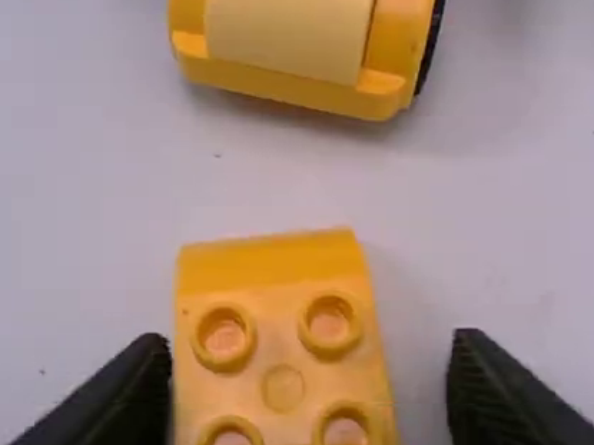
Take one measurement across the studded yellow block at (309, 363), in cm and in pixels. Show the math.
Actual size: about 3.1 cm
Opposite edges: (174, 366), (383, 362)
Size in pixels = sqrt((383 - 174)^2 + (366 - 362)^2) = 209 px
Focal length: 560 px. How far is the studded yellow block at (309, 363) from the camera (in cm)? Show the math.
Depth = focal length * actual size / size in pixels = 560 * 3.1 / 209 = 8.3 cm
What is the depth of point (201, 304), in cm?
8.6
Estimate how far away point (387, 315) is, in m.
0.109
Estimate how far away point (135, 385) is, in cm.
7.8
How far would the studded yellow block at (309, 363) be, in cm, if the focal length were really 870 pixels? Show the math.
Depth = focal length * actual size / size in pixels = 870 * 3.1 / 209 = 12.9 cm
